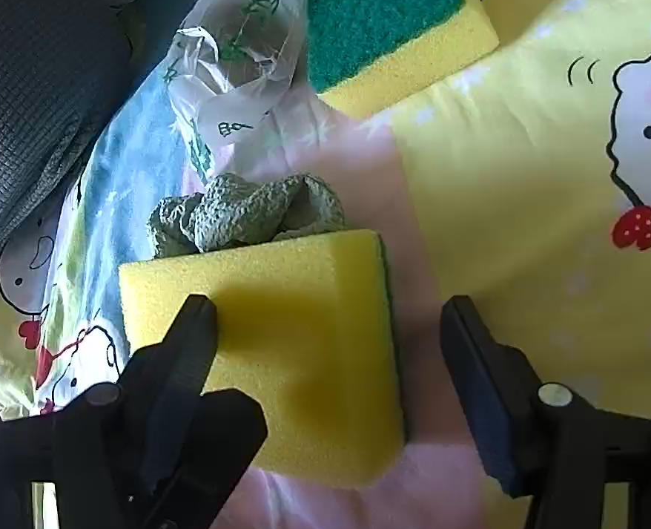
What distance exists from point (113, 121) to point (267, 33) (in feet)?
0.68

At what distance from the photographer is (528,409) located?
7.4 centimetres

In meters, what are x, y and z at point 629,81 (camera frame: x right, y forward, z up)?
(0.088, 0.102, 0.049)

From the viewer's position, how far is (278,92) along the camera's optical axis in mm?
177

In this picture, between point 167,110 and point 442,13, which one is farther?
point 167,110

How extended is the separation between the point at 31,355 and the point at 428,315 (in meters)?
0.34

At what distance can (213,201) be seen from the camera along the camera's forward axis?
159mm

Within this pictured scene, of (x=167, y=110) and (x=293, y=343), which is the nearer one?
(x=293, y=343)

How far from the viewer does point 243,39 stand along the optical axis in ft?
0.52

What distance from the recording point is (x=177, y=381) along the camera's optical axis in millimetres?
91

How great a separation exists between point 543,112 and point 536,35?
0.03 m

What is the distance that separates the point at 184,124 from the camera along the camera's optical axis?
0.600 feet

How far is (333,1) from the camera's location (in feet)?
0.49

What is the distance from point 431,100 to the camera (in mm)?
146

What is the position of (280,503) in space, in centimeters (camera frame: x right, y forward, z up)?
(-1.5, 13.8, -8.1)

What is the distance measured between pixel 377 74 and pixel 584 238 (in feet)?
0.28

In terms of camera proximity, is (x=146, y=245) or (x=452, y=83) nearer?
(x=452, y=83)

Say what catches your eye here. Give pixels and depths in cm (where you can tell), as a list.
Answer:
- clear printed plastic bag [248,49]
- crumpled green cloth [248,212]: 14.5 cm
